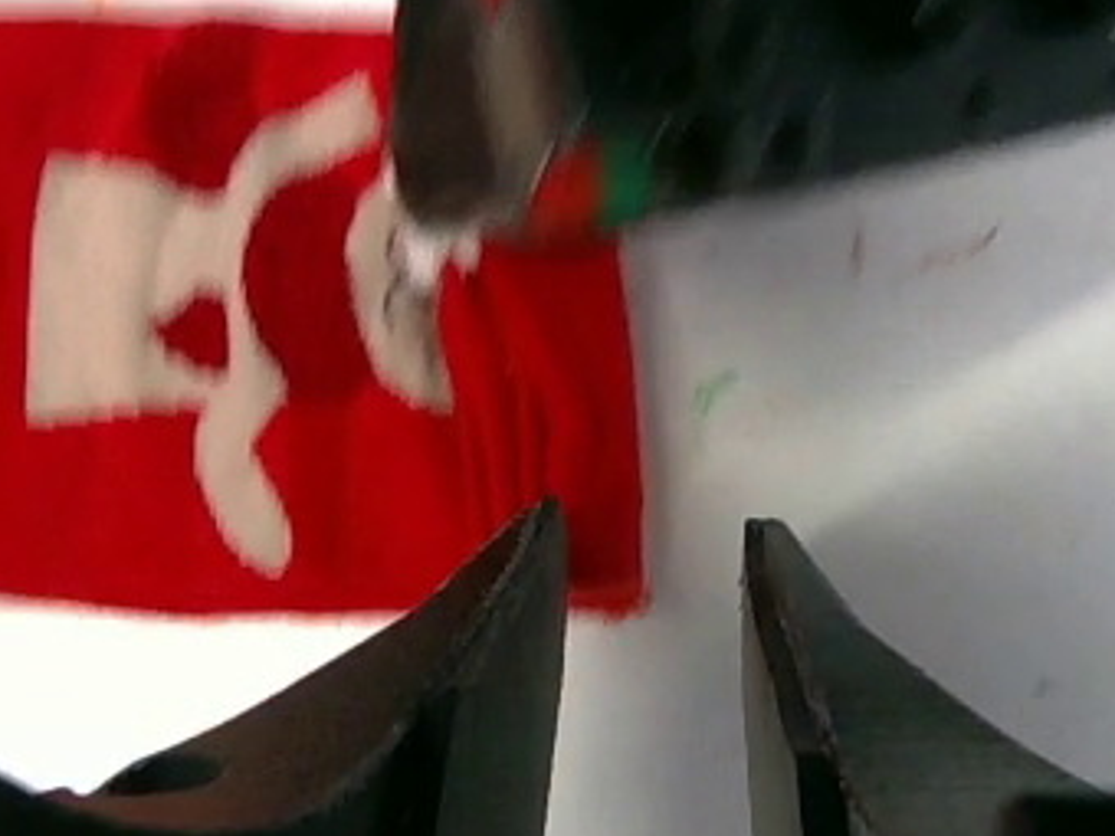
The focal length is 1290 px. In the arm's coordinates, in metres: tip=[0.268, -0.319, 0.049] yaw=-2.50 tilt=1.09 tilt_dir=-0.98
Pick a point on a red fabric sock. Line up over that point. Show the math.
Red fabric sock: pixel (11, 319)
Going straight down, the gripper lands at: (642, 563)
Gap right in the image ≈ -0.086 m
Gap up in the image ≈ 0.030 m
Image right, in the arm's axes = (cos(yaw), sin(yaw)) = (cos(-2.50), sin(-2.50)) = (-0.801, -0.598)
Image up, in the arm's axes = (-sin(yaw), cos(yaw)) = (0.598, -0.801)
Move = gap right · image right + gap up · image up = -0.086 · (-0.801, -0.598) + 0.030 · (0.598, -0.801) = (0.087, 0.027) m
Goal = tip + move = (0.268, -0.319) + (0.087, 0.027) = (0.355, -0.292) m
Length of the move = √(0.087² + 0.027²) = 0.091 m
Lined up before moving (within 0.02 m)? 0.091 ≥ 0.02, so no
